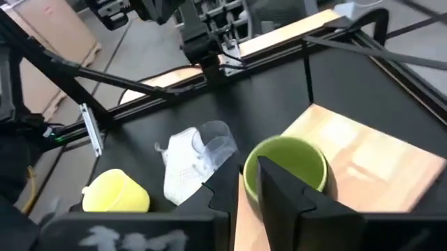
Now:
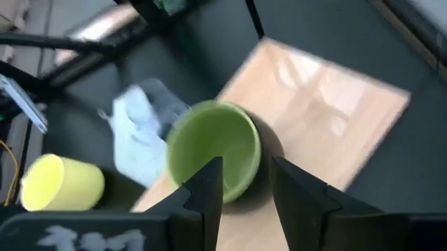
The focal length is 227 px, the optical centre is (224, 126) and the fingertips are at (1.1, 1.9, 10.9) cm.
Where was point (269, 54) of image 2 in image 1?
[317, 114]
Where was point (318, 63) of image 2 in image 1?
[362, 125]
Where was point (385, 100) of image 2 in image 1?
[424, 160]
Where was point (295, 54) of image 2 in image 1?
[340, 116]
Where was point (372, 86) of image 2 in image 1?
[411, 148]
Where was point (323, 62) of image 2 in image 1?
[364, 125]
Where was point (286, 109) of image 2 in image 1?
[334, 157]
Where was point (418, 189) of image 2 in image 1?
out of view
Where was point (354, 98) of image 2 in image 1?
[396, 155]
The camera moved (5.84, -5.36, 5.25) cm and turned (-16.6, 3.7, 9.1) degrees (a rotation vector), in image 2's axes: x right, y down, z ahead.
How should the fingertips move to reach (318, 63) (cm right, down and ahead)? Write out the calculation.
In image 1: (362, 125)
Lens distortion: small
With the camera's turn undone = (362, 125) rotated by (16.6, -3.7, -9.1) degrees = (343, 37)
Parallax in y = 37 - 63 = -26 px
Pixels from centre = 37 - 126 = -89 px
Depth = (focal length * move down - pixels from centre * move ahead) / parallax = (227 * (-5.36) - (-89) * 5.25) / (-26) = (-1216.72 - (-467.25)) / (-26) = -749.47 / (-26) = 28.8 cm
Right of the camera ≈ 12.1 cm
Down from the camera ≈ -8.0 cm
From the fingertips = (right, down, depth) - fingertips = (12.1, -8.0, 28.8) - (1.1, 1.9, 10.9) = (11.0, -9.9, 17.9) cm
Between the fingers? no
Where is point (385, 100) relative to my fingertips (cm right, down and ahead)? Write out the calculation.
In image 1: (424, 160)
Lens distortion: small
With the camera's turn undone = (424, 160) rotated by (16.6, -3.7, -9.1) degrees = (400, 64)
Parallax in y = 64 - 100 = -36 px
Pixels from centre = 64 - 126 = -62 px
Depth = (focal length * move down - pixels from centre * move ahead) / parallax = (227 * (-5.36) - (-62) * 5.25) / (-36) = (-1216.72 - (-325.5)) / (-36) = -891.22 / (-36) = 24.8 cm
Right of the camera ≈ 17.8 cm
Down from the camera ≈ -2.9 cm
From the fingertips = (right, down, depth) - fingertips = (17.8, -2.9, 24.8) - (1.1, 1.9, 10.9) = (16.7, -4.8, 13.9) cm
Between the fingers? no
